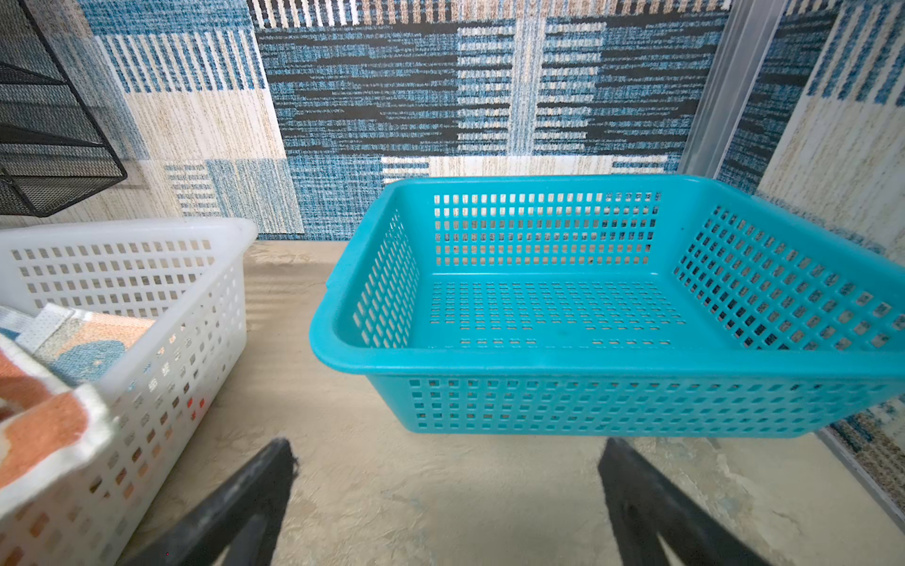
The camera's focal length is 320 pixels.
To center on the white basket at 161,270, the arm must translate left.
The approach-axis offset between the TCP and the teal basket at 617,305 is 22.4 cm.
Measured sideways from the fingers, the position of the teal basket at 617,305 is 18.2 cm right.
Seen from the camera, the white basket at 161,270 lies at a depth of 28.6 cm.
